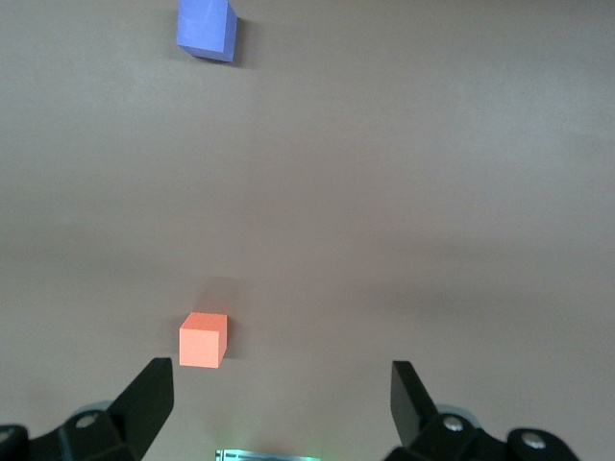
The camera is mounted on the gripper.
What's the camera depth reading for the spot at <544, 260>? Answer in cm. Leave out the unit.
59.5

how far apart the spot at <544, 260> and the spot at <385, 348>
Answer in cm. Leave out the unit.
29.4

Checking: how far is the spot at <587, 224> from my camera right now? Answer in cm. Leave out the unit.
58.1

How far is the spot at <504, 274> located from the spot at <110, 103>? Answer in cm. Leave out the unit.
66.1

Quick one: depth of the spot at <504, 274>? Answer in cm. Leave out the unit.
60.0

hey which is further back, the spot at <385, 348> or the spot at <110, 103>
spot at <385, 348>

Along the viewing direction, how far away is the spot at <213, 363>? Answer in cm. Leave out the unit.
56.9

Would you say the spot at <298, 328> sits under 43 centimeters away from the camera? (Y/N)
N.

